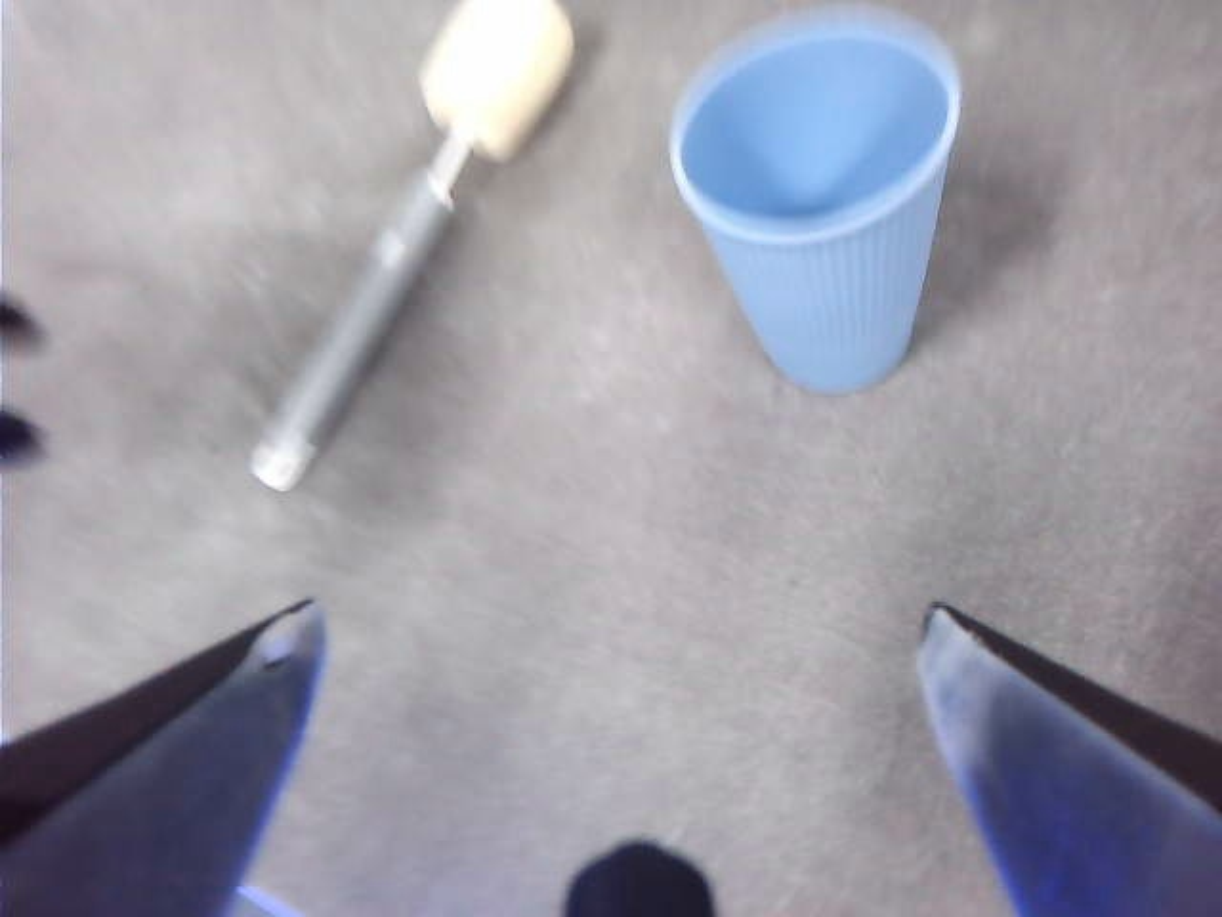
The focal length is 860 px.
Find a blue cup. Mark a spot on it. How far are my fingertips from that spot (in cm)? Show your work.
Where the fingertips would meet: pixel (625, 622), depth ≈ 13.4 cm
Blue cup: pixel (812, 134), depth ≈ 29.3 cm
Forward = object depth - fingertip depth = 29.3 - 13.4 = 15.9 cm
Right of the fingertips ≈ 6.3 cm
Down from the fingertips ≈ -13.5 cm
Total distance = √(forward² + right² + down²) = √(15.9² + 6.3² + (-13.5)²) = 21.8 cm
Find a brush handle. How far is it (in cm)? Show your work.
Position in the image: (312, 405)
Edges: (266, 481), (446, 182)
Apparent size = √((446 - 266)² + (481 - 182)²) = 349 px
Physical size ≈ 17.0 cm
Distance = focal length × physical size / apparent size = 860 × 17.0 / 349 = 41.9 cm
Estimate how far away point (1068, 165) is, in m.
0.347
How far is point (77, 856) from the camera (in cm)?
7.8
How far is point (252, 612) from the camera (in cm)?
36.6
